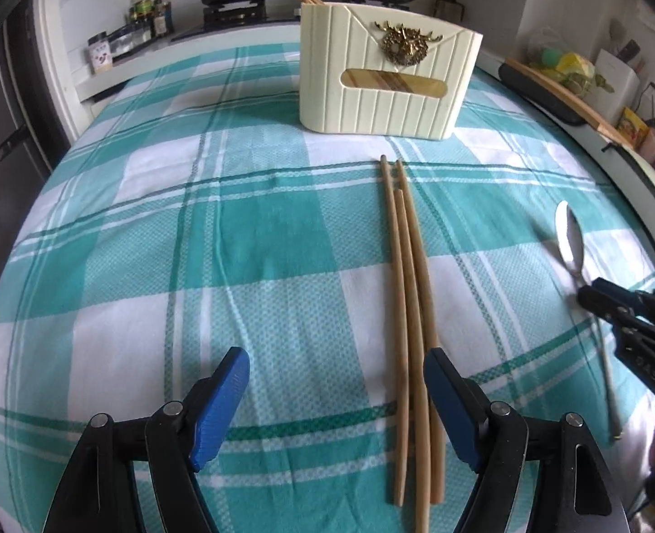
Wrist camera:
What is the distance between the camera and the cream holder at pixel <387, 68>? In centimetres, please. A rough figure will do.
19 cm
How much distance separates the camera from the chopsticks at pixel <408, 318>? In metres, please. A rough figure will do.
0.14 m
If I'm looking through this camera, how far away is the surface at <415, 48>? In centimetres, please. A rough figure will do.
17 cm
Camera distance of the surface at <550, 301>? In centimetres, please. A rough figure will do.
15 cm
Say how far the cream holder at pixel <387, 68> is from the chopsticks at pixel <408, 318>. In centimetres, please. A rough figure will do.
20 cm
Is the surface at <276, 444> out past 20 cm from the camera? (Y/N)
N
